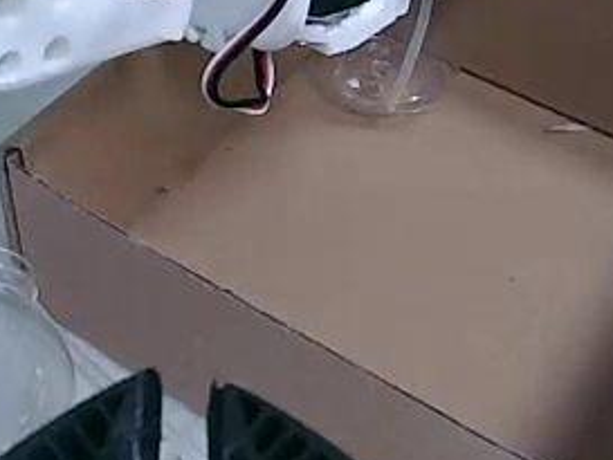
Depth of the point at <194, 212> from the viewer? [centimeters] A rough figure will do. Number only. 29
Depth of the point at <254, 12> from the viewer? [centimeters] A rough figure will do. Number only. 21
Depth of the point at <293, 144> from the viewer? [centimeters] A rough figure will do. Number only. 31
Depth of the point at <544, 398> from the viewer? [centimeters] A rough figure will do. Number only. 26
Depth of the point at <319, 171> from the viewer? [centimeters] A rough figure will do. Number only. 30
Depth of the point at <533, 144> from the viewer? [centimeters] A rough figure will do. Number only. 32
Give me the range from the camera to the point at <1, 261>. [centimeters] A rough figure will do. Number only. 26
